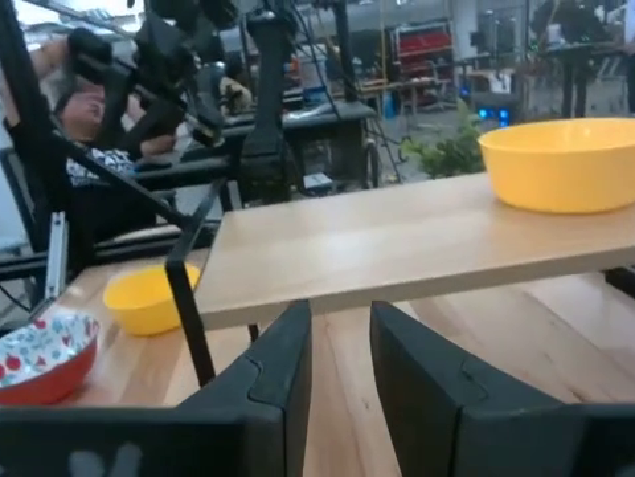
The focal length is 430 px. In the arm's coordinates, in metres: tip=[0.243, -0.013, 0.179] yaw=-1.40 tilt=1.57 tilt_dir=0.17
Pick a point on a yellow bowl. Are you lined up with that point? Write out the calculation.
Yellow bowl: pixel (569, 166)
Where the gripper would land if lowered straight down: below the picture
Gap right in the picture: about 0.160 m
Gap up in the picture: about 0.176 m
Picture right, in the arm's axes = (cos(yaw), sin(yaw)) = (cos(-1.40), sin(-1.40)) = (0.170, -0.985)
Picture up, in the arm's axes = (-sin(yaw), cos(yaw)) = (0.985, 0.170)
Move = gap right * picture right + gap up * picture up = 0.160 * (0.170, -0.985) + 0.176 * (0.985, 0.170) = (0.201, -0.128) m
Target = tip + move = (0.243, -0.013) + (0.201, -0.128) = (0.444, -0.141) m
Distance to move = sqrt(0.201^2 + (-0.128)^2) = 0.238 m
Lined up (within 0.02 m)? 0.238 >= 0.02, so no
